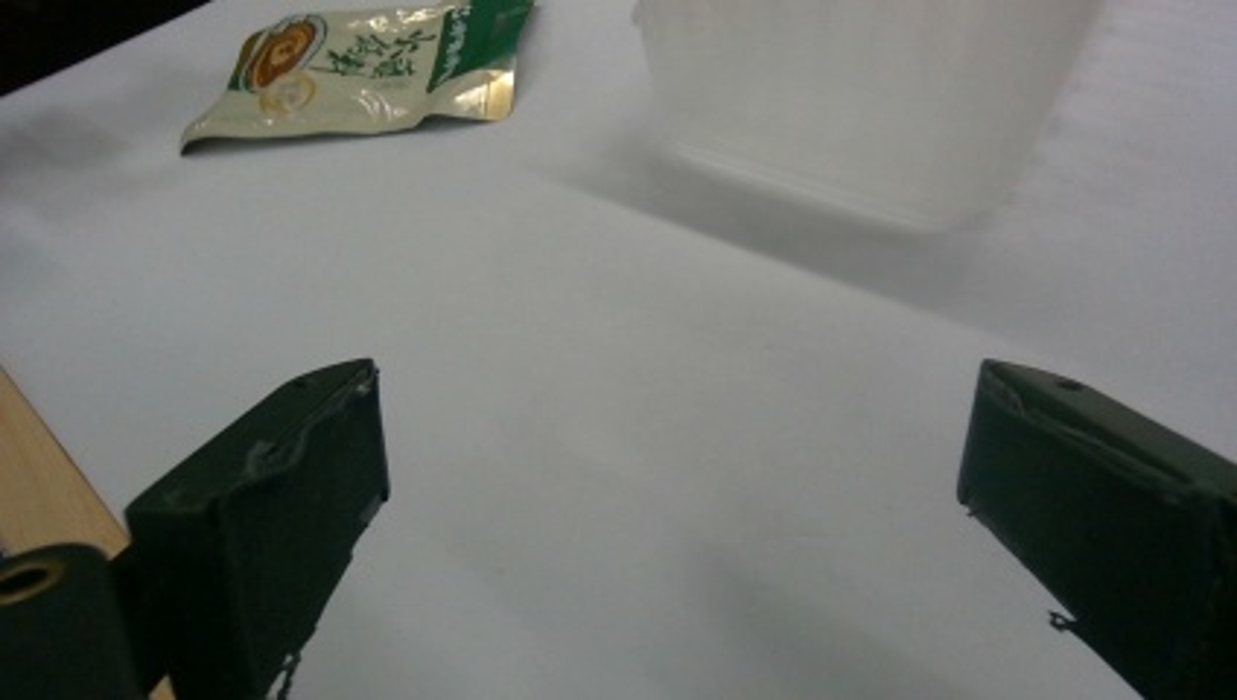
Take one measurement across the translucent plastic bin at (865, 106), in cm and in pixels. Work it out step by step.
Actual span ≈ 12.3 cm
Opposite edges: (663, 115), (1048, 115)
Span in pixels = 1048 - 663 = 385 px
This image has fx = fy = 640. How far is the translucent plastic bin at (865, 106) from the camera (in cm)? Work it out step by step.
Depth = focal length · actual span / span in pixels = 640 · 12.3 / 385 = 20.4 cm
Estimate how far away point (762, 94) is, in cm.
20.5
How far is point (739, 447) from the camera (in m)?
0.168
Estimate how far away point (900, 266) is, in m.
0.198
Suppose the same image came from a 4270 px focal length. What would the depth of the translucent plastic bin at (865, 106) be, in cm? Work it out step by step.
Depth = focal length · actual span / span in pixels = 4270 · 12.3 / 385 = 136.4 cm
